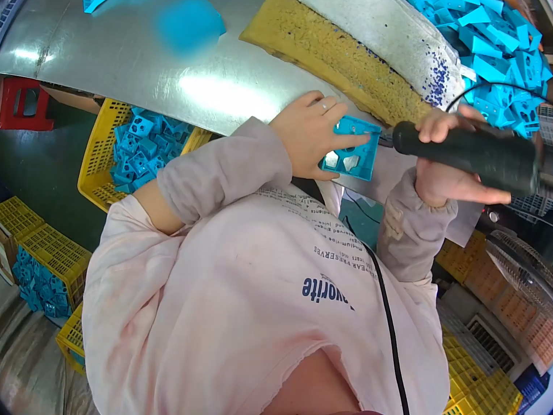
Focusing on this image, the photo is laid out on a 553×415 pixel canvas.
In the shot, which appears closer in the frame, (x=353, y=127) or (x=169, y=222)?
(x=169, y=222)

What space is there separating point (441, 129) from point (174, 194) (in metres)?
0.300

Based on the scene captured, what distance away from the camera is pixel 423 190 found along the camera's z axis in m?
0.224

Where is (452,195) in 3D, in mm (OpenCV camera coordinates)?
(178, -11, 174)

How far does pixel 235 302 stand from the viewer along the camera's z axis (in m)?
0.152

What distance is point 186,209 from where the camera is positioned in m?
0.256

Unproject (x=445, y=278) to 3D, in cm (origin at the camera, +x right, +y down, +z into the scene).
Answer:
(139.2, 60.3, 139.4)

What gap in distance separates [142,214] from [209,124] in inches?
6.36

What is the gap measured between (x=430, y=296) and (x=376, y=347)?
0.194 metres

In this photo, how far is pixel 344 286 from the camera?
21.0 centimetres

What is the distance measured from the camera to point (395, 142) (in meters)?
0.235

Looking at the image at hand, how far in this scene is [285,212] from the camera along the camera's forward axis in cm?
27.2

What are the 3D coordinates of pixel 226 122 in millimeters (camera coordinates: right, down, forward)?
(-74, -126, 310)

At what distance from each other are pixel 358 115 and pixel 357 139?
63 mm

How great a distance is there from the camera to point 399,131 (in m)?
0.225

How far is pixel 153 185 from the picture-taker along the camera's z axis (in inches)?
10.56

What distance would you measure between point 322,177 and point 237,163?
130 millimetres

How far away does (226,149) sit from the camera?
0.254 m

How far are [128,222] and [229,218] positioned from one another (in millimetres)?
125
